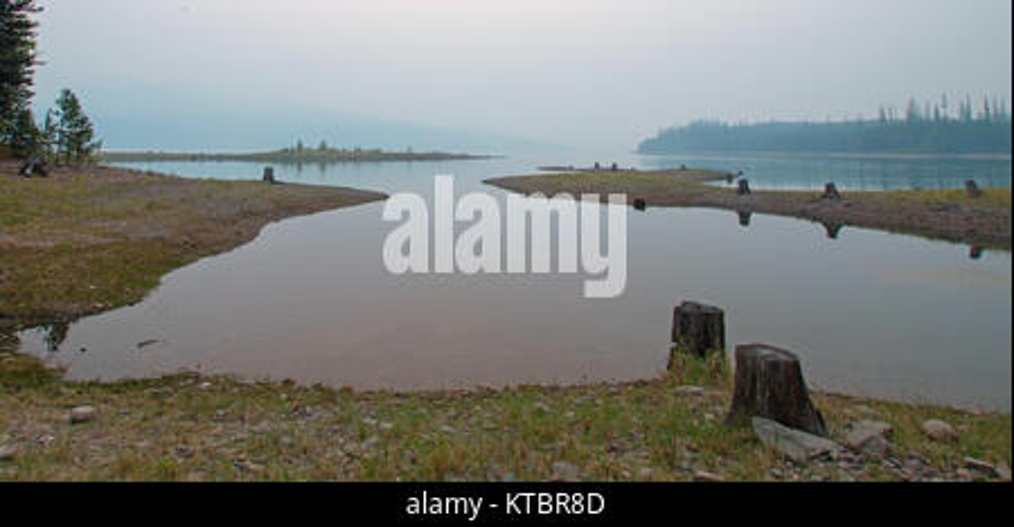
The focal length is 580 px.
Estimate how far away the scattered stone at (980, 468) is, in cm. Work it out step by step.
Endpoints: (963, 459), (998, 473)
True size ~ 43.9 cm
Size in the image = sqrt((998 - 963)**2 + (473 - 459)**2) = 38 px
Distance from the camera = focal length * true size / size in the image = 580 * 43.9 / 38 = 670.1 cm
